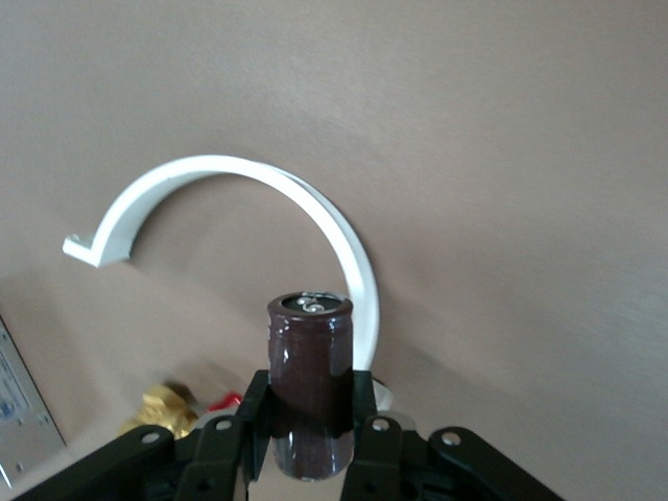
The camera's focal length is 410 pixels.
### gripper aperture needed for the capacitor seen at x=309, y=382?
29 mm.

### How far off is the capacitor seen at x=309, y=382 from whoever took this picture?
135 mm.

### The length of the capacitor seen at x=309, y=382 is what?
66 mm.

